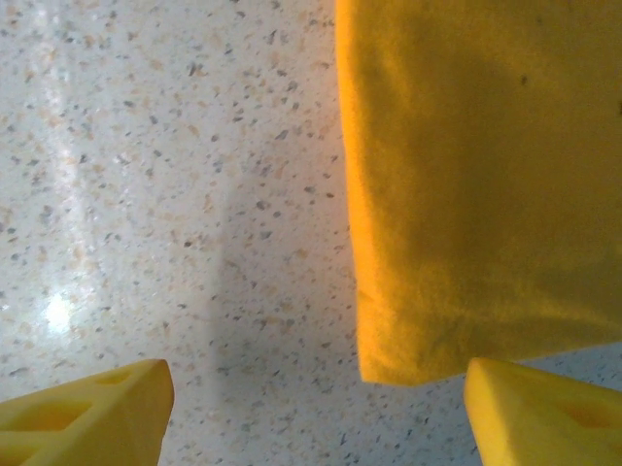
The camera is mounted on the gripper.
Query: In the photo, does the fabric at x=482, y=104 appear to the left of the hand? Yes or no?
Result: no
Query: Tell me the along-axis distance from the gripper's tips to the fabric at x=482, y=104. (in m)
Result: 0.053 m
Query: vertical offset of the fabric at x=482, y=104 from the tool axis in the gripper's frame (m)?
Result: up 0.058 m
